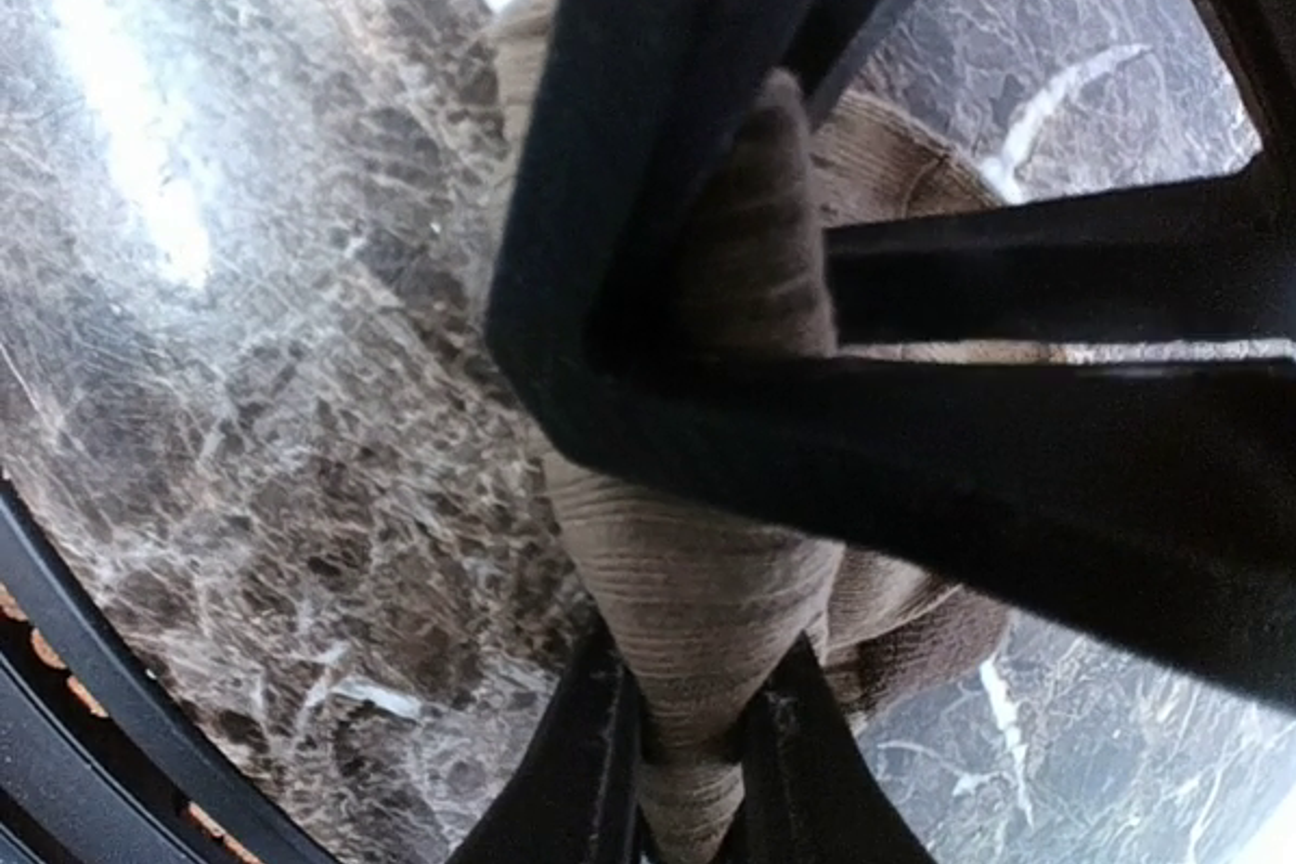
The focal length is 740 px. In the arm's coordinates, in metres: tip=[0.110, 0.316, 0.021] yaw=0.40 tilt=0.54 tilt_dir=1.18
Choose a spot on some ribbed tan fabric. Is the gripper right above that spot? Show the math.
Ribbed tan fabric: at (705, 596)
Spot straight below the gripper: (641, 561)
Offset right in the picture ≈ -0.004 m
Offset up in the picture ≈ 0.013 m (as if seen from straight overhead; perspective puts the point's pixel below the landing spot)
Picture right, in the arm's axes = (cos(yaw), sin(yaw)) = (cos(0.40), sin(0.40)) = (0.921, 0.389)
Picture up, in the arm's axes = (-sin(yaw), cos(yaw)) = (-0.389, 0.921)
Move = offset right × picture right + offset up × picture up = -0.004 × (0.921, 0.389) + 0.013 × (-0.389, 0.921) = (-0.009, 0.010) m
New position = tip + move = (0.110, 0.316) + (-0.009, 0.010) = (0.101, 0.326) m
Length of the move = √((-0.009)² + 0.010²) = 0.013 m
Lined up (within 0.02 m)? 0.013 < 0.02, so yes
